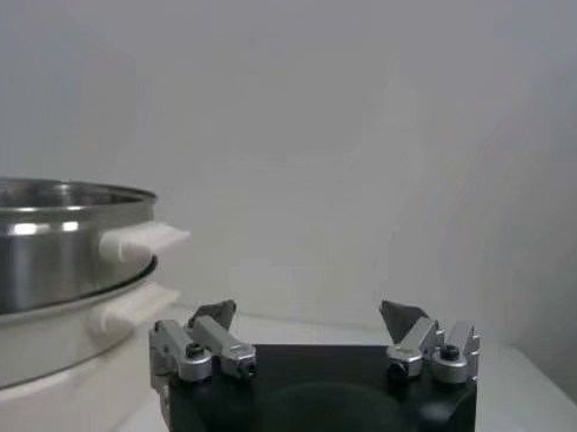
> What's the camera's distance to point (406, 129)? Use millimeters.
600mm.
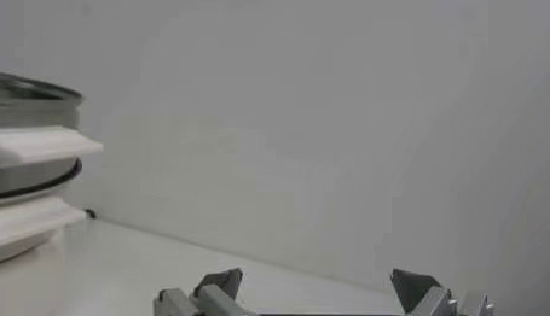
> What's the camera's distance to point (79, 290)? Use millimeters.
456mm.
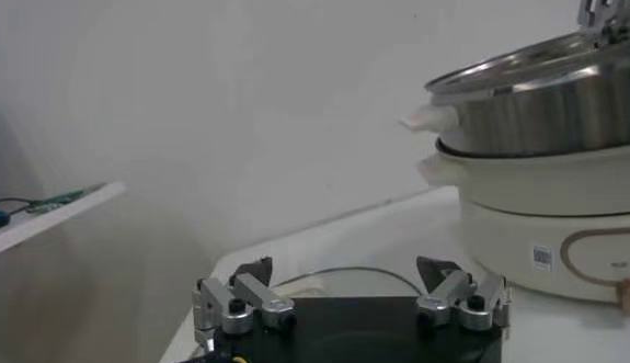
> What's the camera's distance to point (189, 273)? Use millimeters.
771mm.
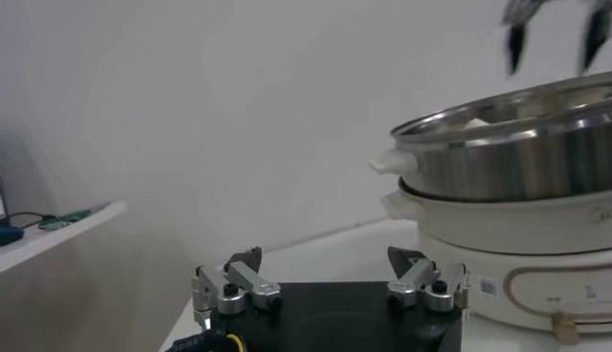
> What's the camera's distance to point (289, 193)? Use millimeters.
712mm.
